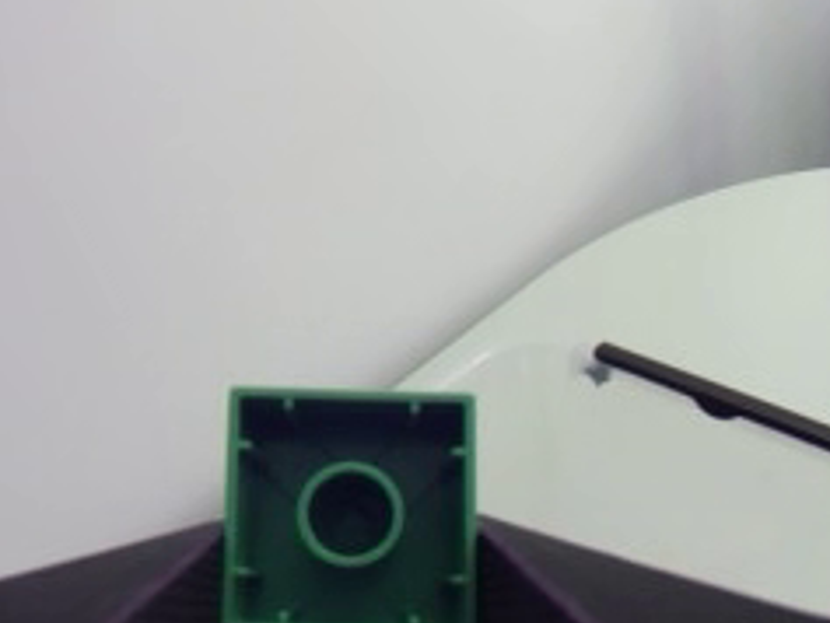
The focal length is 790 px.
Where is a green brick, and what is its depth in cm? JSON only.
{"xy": [351, 519], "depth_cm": 10.4}
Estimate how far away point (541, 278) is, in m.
0.696
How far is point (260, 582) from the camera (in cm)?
10.0
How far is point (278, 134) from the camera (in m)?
0.500
